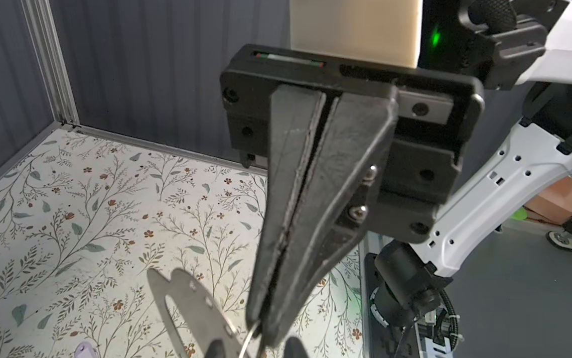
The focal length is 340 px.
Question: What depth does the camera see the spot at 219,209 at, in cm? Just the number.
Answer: 66.2

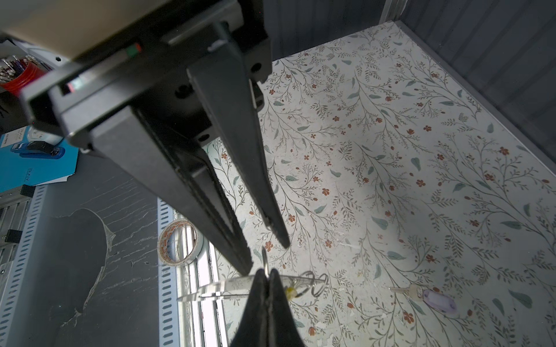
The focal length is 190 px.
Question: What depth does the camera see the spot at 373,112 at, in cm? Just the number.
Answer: 51.1

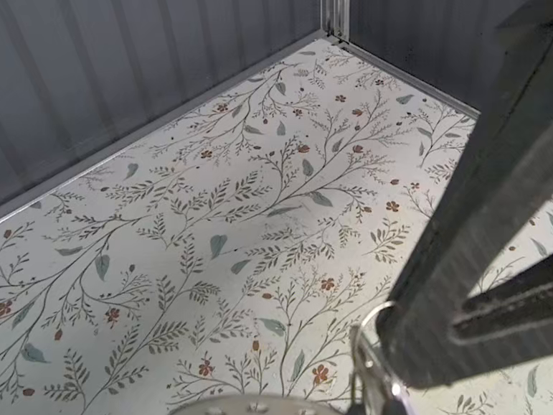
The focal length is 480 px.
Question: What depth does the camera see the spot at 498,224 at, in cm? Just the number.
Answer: 9.1

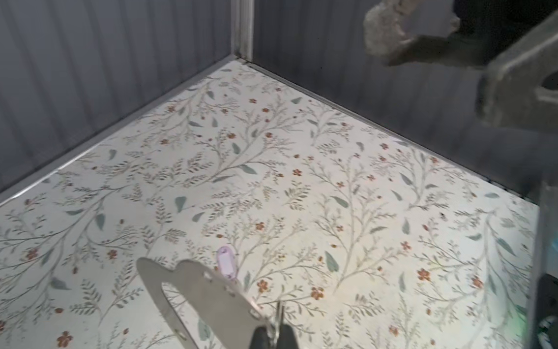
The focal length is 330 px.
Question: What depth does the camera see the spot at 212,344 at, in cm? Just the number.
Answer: 41.0

